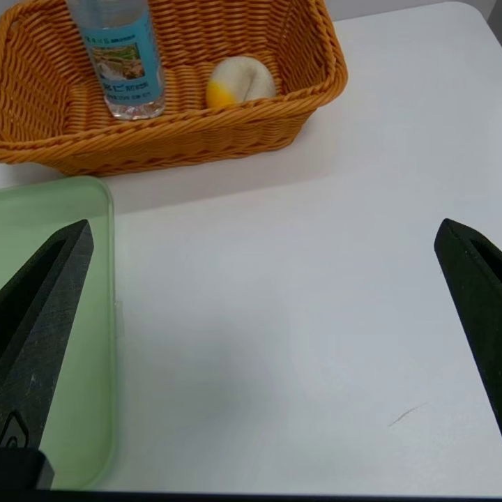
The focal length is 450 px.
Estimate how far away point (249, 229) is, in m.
0.393
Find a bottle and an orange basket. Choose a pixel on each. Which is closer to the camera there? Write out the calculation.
Bottle: pixel (112, 21), depth ≈ 35.4 cm
Orange basket: pixel (47, 124), depth ≈ 44.0 cm
Compare the depths: 35.4 < 44.0
Answer: bottle
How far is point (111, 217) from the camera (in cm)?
40.9
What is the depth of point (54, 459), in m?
0.321
